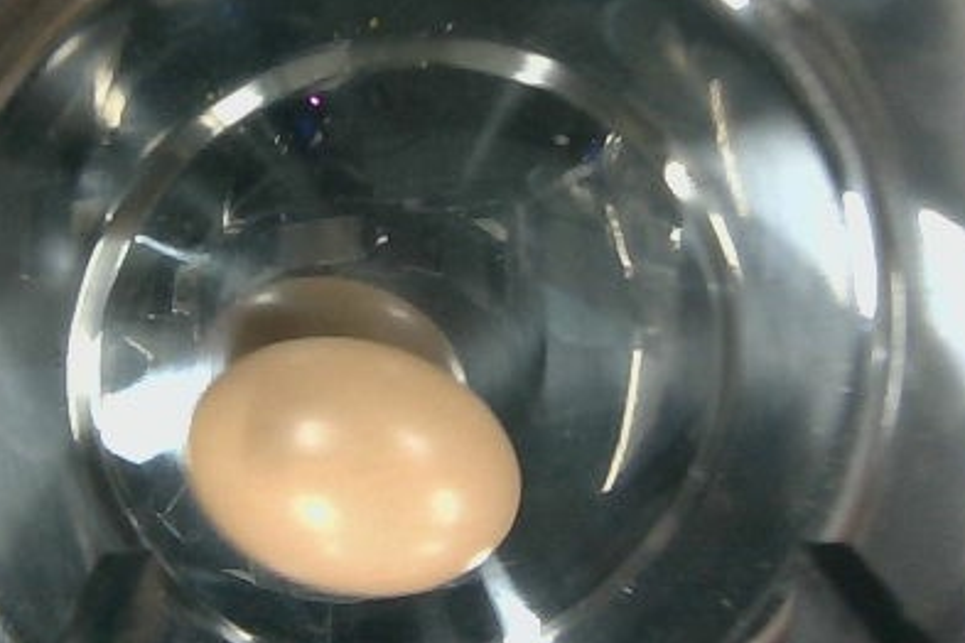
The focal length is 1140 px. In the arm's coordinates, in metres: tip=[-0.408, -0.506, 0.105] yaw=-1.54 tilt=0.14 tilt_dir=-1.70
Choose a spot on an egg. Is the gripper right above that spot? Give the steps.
Egg: at (349, 467)
Spot straight below the gripper: (430, 496)
Gap right in the picture ≈ -0.014 m
Gap up in the picture ≈ 0.006 m
Picture right, in the arm's axes = (cos(yaw), sin(yaw)) = (cos(-1.54), sin(-1.54)) = (0.031, -1.000)
Picture up, in the arm's axes = (-sin(yaw), cos(yaw)) = (1.000, 0.031)
Move = gap right × picture right + gap up × picture up = -0.014 × (0.031, -1.000) + 0.006 × (1.000, 0.031) = (0.006, 0.014) m
Target = tip + move = (-0.408, -0.506) + (0.006, 0.014) = (-0.402, -0.492) m
Length of the move = √(0.006² + 0.014²) = 0.015 m
Lined up (within 0.02 m)? 0.015 < 0.02, so yes
